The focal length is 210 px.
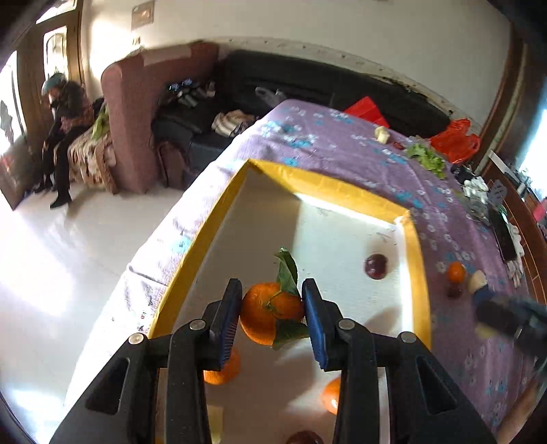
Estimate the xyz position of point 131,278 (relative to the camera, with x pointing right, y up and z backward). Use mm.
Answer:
(-141, -49, -171)

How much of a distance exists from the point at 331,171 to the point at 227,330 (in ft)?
0.998

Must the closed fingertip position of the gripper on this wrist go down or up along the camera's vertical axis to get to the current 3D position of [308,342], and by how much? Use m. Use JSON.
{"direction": "down", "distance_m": 0.064}

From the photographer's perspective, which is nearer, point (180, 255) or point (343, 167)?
point (180, 255)

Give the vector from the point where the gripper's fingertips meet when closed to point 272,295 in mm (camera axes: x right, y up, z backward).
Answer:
(0, 1, 25)

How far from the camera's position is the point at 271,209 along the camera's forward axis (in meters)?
0.256

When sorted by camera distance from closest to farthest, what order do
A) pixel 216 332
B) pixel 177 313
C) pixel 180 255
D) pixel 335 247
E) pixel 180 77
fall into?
pixel 216 332, pixel 177 313, pixel 180 255, pixel 335 247, pixel 180 77

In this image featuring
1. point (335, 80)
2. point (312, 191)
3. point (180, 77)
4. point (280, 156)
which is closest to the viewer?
point (312, 191)

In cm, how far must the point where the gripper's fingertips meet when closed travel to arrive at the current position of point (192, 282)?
8.7

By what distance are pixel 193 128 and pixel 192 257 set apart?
1.028m

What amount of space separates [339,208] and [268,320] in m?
0.205

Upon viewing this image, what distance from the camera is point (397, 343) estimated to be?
0.200ft

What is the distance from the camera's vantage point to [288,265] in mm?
119

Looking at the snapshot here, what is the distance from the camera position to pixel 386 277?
21.8cm

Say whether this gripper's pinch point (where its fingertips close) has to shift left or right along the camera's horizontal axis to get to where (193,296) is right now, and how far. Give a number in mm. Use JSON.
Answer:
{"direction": "left", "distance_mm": 71}

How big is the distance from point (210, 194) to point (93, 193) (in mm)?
1609

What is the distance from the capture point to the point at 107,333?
131 millimetres

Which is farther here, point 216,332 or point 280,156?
point 280,156

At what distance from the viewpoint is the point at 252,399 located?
126mm

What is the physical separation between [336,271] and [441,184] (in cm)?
43.6

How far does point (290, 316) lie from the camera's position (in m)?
0.102

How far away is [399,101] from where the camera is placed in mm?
1044

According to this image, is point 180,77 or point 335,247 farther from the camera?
point 180,77

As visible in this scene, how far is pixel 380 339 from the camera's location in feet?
0.216

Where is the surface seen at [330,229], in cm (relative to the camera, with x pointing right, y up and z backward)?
(7.0, 0.0, -25.0)

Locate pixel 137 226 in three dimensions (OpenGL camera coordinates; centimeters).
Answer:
(-80.4, 2.0, -107.0)

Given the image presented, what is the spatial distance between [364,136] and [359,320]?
1.547ft
